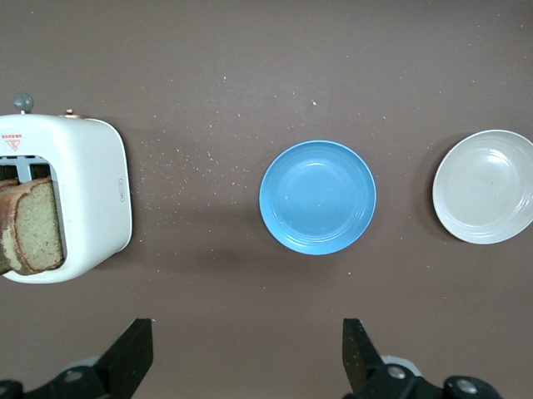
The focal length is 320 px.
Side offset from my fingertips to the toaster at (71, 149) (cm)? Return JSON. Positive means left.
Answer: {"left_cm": 24.0}
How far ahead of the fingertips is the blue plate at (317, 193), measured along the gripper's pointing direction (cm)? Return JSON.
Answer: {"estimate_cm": 40.4}
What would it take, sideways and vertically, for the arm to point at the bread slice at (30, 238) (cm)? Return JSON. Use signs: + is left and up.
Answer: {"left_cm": 26.3, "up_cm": 0.3}
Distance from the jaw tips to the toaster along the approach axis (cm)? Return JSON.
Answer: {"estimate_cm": 24.9}
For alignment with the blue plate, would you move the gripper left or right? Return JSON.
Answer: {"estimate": "right"}
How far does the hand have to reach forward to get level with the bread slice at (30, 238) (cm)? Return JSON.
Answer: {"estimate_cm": 20.2}
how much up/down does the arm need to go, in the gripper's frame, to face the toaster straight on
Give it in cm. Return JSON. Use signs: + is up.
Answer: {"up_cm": 10.9}
